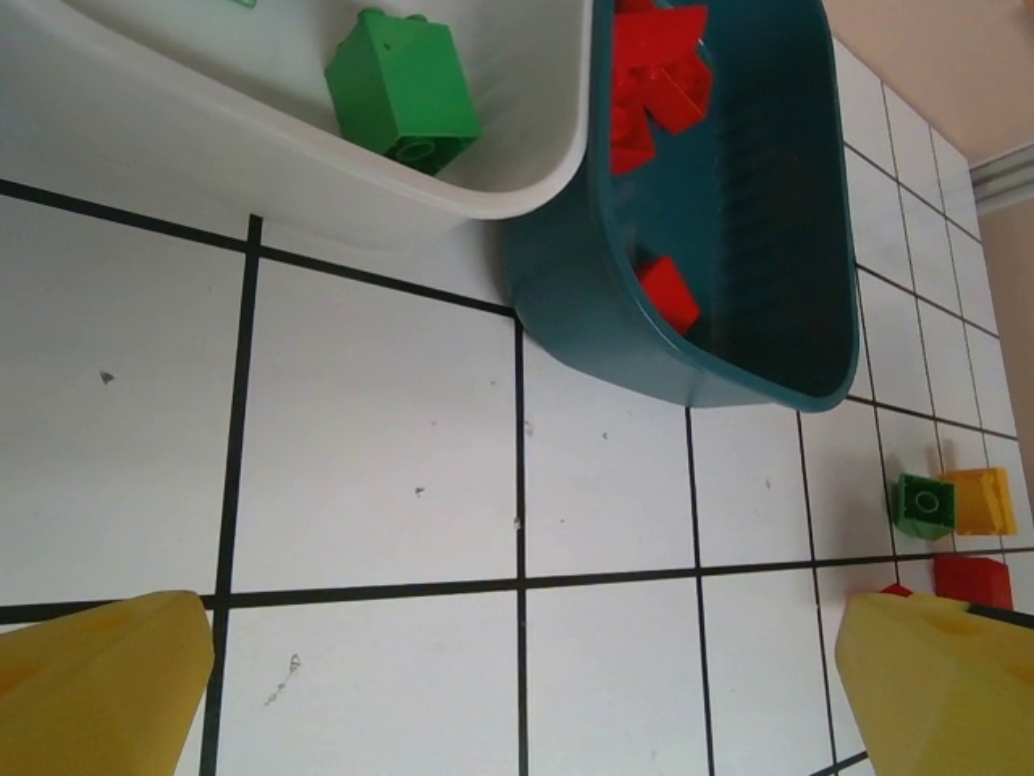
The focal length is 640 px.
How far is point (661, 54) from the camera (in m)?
0.253
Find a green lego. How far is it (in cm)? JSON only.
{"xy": [404, 89], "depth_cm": 19.2}
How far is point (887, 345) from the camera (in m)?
0.454
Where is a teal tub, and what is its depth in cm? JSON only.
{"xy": [760, 348], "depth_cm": 30.5}
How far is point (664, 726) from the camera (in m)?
0.255
